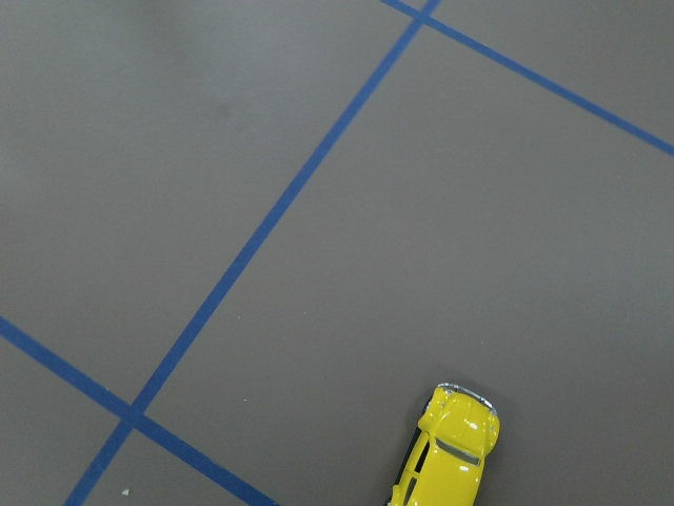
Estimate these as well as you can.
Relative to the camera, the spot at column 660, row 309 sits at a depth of 36 cm.
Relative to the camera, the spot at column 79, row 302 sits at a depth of 34 cm.
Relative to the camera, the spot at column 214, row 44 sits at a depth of 41 cm.
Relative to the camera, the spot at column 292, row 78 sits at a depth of 41 cm.
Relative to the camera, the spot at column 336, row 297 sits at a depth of 36 cm.
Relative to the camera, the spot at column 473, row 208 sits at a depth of 38 cm.
